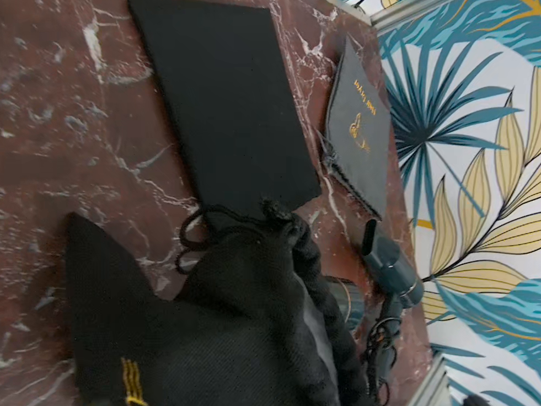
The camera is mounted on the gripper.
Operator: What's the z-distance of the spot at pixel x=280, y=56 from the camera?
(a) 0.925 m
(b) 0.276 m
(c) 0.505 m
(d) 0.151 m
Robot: c
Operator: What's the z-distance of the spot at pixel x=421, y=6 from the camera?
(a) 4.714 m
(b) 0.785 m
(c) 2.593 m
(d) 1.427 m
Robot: b
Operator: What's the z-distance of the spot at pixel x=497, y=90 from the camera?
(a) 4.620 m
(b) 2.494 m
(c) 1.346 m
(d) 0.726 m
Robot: d
